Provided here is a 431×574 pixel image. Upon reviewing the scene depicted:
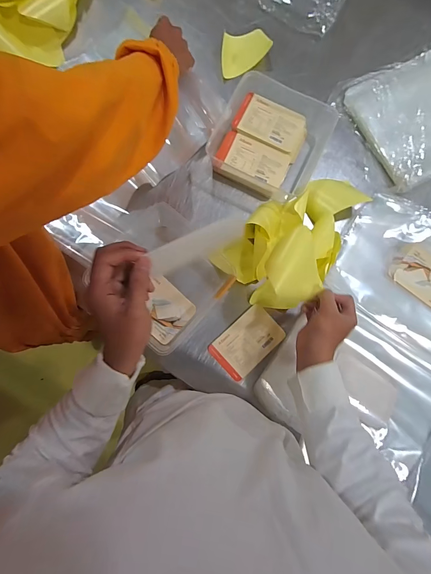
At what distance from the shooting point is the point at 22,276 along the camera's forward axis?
40.9cm

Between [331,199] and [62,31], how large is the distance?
657mm

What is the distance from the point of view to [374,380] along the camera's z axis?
0.534m

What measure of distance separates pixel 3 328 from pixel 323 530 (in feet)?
1.572

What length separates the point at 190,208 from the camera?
582 millimetres

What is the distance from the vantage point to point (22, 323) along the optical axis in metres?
0.463

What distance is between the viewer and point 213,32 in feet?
2.086

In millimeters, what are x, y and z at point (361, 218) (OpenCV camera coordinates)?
(292, -137, 588)

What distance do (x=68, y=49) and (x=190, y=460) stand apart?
788 mm

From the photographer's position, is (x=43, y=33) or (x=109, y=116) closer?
(x=109, y=116)

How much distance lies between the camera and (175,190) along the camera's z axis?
1.920ft

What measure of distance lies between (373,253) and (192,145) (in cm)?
41.7

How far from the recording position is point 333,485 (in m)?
0.361

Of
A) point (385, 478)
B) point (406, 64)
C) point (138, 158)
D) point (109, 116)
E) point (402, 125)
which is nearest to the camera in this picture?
point (109, 116)

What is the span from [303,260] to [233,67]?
458mm

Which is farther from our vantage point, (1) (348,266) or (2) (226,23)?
(2) (226,23)

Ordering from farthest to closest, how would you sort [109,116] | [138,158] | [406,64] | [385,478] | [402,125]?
1. [406,64]
2. [402,125]
3. [138,158]
4. [385,478]
5. [109,116]

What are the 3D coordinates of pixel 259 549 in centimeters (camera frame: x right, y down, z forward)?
(3.3, 19.9, 22.2)

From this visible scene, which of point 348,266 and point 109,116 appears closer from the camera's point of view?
point 109,116

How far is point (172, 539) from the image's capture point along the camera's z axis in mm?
213

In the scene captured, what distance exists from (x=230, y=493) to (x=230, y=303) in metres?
0.334

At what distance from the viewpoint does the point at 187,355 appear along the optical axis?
1.803 ft

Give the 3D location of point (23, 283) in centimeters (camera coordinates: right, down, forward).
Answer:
(-27.3, -0.5, 41.7)
